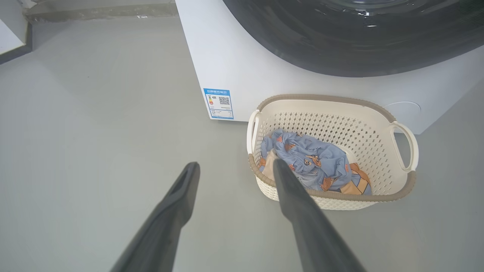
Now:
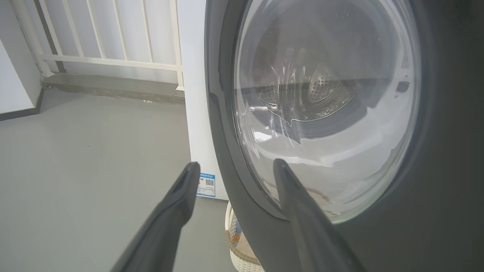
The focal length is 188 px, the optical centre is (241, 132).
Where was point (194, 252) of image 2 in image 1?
[216, 177]
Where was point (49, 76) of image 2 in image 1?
[31, 7]
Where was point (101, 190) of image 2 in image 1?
[110, 122]
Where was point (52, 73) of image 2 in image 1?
[33, 2]
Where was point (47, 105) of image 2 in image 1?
[39, 41]
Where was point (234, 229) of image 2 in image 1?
[259, 153]
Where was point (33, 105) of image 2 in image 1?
[22, 43]
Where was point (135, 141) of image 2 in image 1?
[136, 65]
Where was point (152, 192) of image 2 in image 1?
[164, 119]
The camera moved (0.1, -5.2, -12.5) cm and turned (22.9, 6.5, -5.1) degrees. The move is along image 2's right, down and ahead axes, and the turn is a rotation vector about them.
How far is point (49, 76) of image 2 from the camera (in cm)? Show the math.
Same point in image 1: (31, 7)
Lens distortion: too large to triangulate
Depth: about 128.6 cm
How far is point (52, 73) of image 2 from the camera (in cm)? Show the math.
Same point in image 1: (33, 2)
Lens distortion: too large to triangulate
Depth: about 131.3 cm
